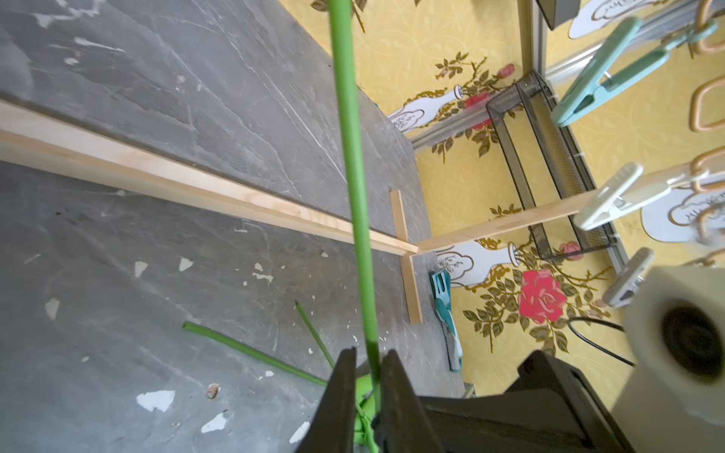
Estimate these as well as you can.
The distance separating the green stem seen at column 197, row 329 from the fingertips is 17 centimeters.
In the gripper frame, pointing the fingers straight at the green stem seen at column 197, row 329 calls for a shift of 13 centimeters left and 8 centimeters down.
